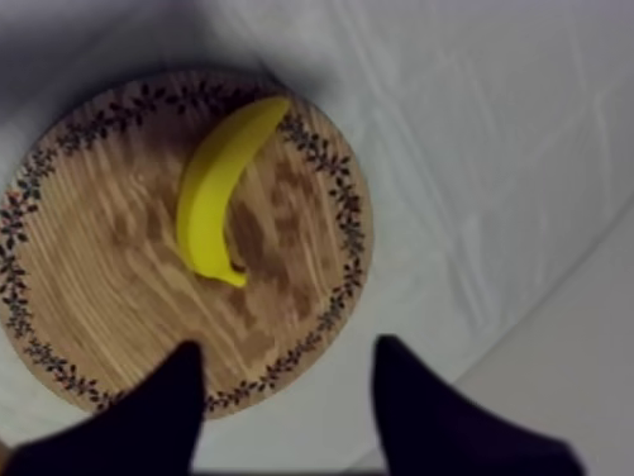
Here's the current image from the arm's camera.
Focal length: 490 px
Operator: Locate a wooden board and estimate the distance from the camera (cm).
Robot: (110, 291), 33.7 cm
